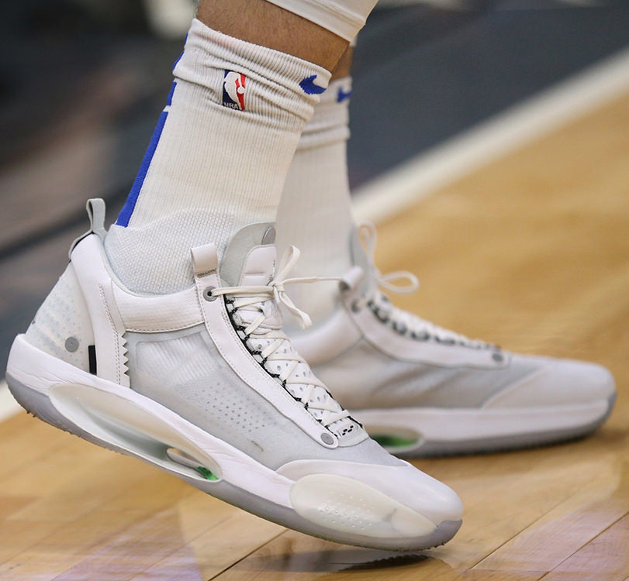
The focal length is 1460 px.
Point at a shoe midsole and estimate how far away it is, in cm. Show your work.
Pixel: (212, 453)
Endpoints: (7, 369), (429, 543)
Span in the image = √((429 - 7)² + (543 - 369)²) = 456 px
Actual span ≈ 30.7 cm
Distance = focal length × actual span / span in the image = 1460 × 30.7 / 456 = 98.3 cm
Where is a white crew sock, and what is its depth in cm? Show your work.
Pixel: (212, 156)
Endpoints: (133, 289), (275, 52)
Span in the image = √((275 - 133)² + (289 - 52)²) = 276 px
Actual span ≈ 18.5 cm
Distance = focal length × actual span / span in the image = 1460 × 18.5 / 276 = 97.9 cm
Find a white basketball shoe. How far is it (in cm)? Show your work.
Pixel: (217, 395)
Endpoints: (50, 296), (453, 534)
Span in the image = √((453 - 50)² + (534 - 296)²) = 468 px
Actual span ≈ 31.4 cm
Distance = focal length × actual span / span in the image = 1460 × 31.4 / 468 = 98.0 cm
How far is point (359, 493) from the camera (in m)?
0.957
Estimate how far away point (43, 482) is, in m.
1.137
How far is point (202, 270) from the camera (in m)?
0.968
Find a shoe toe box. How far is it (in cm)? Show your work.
Pixel: (375, 494)
Endpoints: (278, 471), (462, 511)
Span in the image = √((462 - 278)² + (511 - 471)²) = 188 px
Actual span ≈ 12.4 cm
Distance = focal length × actual span / span in the image = 1460 × 12.4 / 188 = 96.3 cm
